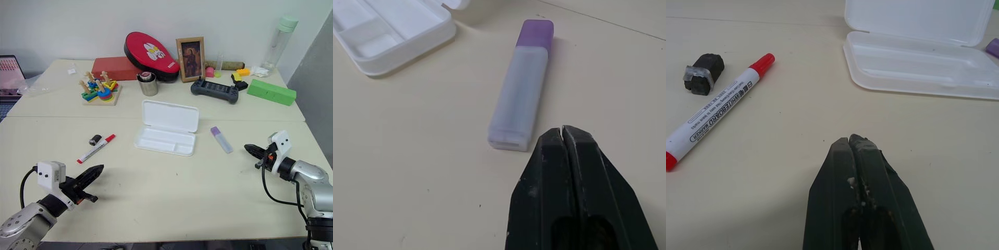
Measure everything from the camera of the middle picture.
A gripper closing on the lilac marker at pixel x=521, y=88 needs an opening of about 2.7cm.
